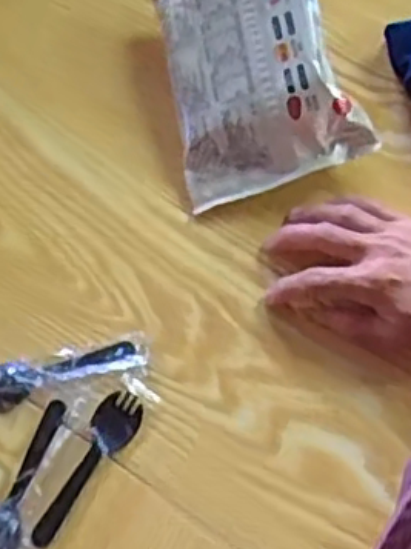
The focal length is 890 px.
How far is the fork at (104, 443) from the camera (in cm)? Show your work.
Edge pixels: (128, 391), (44, 548)
Real size ≈ 12.1 cm
Size in the image = √((128 − 44)² + (548 − 391)²) = 178 px
Distance = focal length × real size ÷ size in the image = 890 × 12.1 ÷ 178 = 60.5 cm
